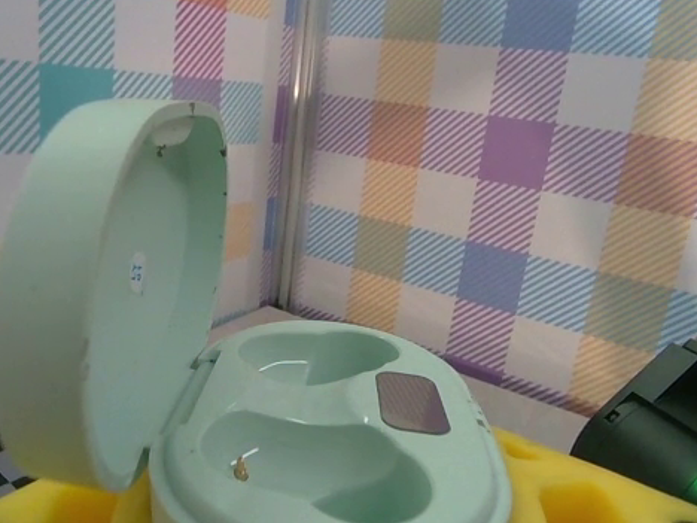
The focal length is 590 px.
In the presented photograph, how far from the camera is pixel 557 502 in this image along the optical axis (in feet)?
0.244

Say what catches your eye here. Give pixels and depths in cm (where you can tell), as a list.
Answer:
- mint green charging case (326,471): 7.1 cm
- lid (103,292)

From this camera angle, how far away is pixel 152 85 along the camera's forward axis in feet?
2.219

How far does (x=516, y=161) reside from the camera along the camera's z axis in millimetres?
791

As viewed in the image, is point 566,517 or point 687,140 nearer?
point 566,517

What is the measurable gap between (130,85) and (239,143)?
212 mm

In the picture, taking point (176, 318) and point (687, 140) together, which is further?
point (687, 140)

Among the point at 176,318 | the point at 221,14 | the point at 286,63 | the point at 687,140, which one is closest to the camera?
the point at 176,318

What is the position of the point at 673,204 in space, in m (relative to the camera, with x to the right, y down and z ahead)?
(0.389, -0.068, 0.710)

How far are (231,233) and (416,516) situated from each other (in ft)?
2.723

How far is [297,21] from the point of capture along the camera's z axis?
0.873 metres

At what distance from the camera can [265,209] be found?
93.9cm

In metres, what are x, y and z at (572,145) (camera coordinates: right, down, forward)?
(0.286, -0.149, 0.753)

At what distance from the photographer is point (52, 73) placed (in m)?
0.564

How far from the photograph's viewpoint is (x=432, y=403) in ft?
0.263

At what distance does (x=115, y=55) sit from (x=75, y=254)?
0.652 metres

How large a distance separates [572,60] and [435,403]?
75.6cm

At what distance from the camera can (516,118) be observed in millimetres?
780
